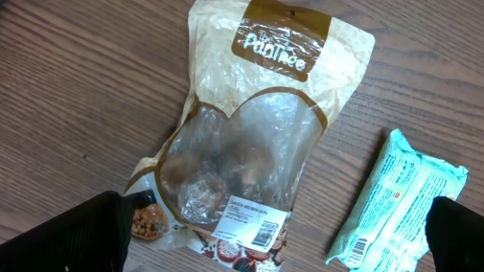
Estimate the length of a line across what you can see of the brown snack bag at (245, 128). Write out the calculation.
Physical size ≈ 21.0 cm
Endpoints: (201, 252), (290, 5)
Size in the image = sqrt((290 - 201)^2 + (252 - 5)^2) = 263 px
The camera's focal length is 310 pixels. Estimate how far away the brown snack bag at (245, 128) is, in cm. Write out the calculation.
Distance from the camera = focal length * physical size / size in the image = 310 * 21.0 / 263 = 24.8 cm
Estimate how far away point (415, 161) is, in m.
0.255
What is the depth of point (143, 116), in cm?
26.5
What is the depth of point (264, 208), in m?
0.238
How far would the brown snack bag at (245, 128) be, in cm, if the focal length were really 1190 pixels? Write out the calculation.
Distance from the camera = focal length * physical size / size in the image = 1190 * 21.0 / 263 = 95.0 cm
